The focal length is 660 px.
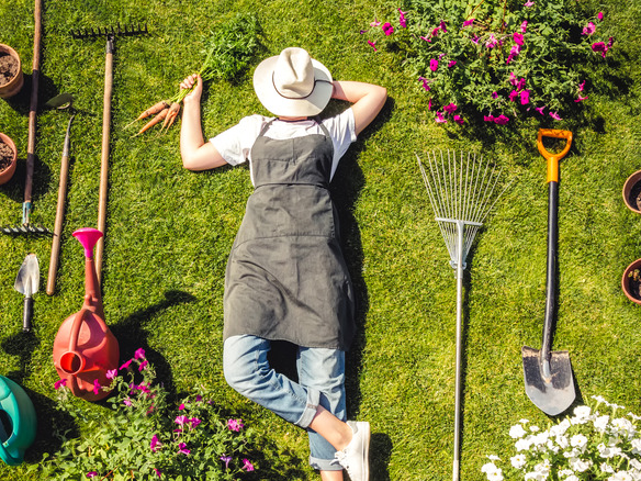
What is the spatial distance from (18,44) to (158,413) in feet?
11.8

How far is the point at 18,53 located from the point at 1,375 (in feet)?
9.43

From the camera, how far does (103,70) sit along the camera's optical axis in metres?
5.99

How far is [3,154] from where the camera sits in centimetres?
576

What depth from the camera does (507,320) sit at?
5.60m

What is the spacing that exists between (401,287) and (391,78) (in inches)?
74.2

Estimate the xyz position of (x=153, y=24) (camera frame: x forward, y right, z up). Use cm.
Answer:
(601, -153, 197)

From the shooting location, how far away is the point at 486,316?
5623mm

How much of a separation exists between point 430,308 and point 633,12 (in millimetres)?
3173

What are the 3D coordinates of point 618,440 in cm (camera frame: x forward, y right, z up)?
(435, 200, -134)

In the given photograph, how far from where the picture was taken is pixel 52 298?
224 inches

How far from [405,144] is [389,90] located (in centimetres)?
52

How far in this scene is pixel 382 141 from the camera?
19.1 ft

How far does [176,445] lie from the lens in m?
4.96

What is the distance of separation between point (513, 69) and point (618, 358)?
2.60 metres

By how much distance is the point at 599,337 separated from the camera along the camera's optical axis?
5.52 meters

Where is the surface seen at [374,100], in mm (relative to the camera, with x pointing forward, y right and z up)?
(5680, 472, 1214)

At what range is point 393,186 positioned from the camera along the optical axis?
579 centimetres
